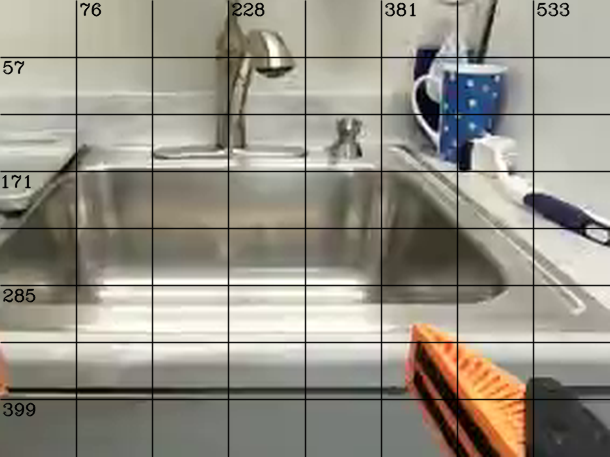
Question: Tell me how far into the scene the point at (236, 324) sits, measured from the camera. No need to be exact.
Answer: about 17 inches

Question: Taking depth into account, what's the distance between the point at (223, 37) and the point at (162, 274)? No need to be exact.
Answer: about 15 inches

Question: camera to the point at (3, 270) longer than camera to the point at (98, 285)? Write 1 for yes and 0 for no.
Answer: 0

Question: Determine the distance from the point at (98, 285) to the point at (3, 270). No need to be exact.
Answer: about 11 inches

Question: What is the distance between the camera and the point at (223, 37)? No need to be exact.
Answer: about 31 inches

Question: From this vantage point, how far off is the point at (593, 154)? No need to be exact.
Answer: about 26 inches

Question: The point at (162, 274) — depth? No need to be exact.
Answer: about 33 inches

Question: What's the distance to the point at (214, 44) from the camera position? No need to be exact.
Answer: about 35 inches

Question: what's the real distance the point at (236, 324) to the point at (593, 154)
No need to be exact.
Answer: about 19 inches

